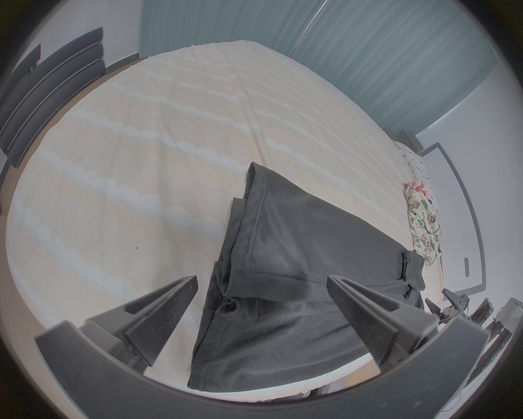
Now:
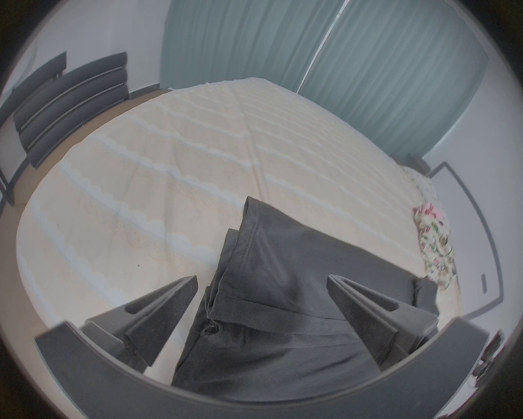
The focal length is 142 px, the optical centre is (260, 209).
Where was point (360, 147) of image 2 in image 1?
[356, 118]
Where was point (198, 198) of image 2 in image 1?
[195, 166]
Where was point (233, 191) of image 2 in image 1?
[233, 157]
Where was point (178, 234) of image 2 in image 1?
[177, 207]
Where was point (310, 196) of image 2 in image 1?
[311, 163]
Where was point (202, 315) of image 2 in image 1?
[214, 293]
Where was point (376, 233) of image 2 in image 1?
[371, 204]
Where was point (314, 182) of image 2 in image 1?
[314, 150]
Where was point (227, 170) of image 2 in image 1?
[224, 135]
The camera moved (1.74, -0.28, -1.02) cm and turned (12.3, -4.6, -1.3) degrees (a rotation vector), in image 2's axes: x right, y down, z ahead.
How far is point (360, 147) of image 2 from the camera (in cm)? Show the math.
Match in image 1: (356, 118)
Lens distortion: too large to triangulate
Depth ≈ 60.0 cm
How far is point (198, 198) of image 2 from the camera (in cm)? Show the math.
Match in image 1: (195, 166)
Lens distortion: small
Without the rotation = (195, 166) rotated by (-12.3, 4.6, 1.3) degrees = (211, 197)
Disparity in x = 211 − 198 = 13 px
Pixels from centre = 211 − 260 = -49 px
Depth = (focal length × move right − pixels from centre × move ahead) / disparity = (142 × 1.74 − (-49) × (-1.02)) / 13 = (247.08 − 49.98) / 13 = 197.1 / 13 = 15.2 cm
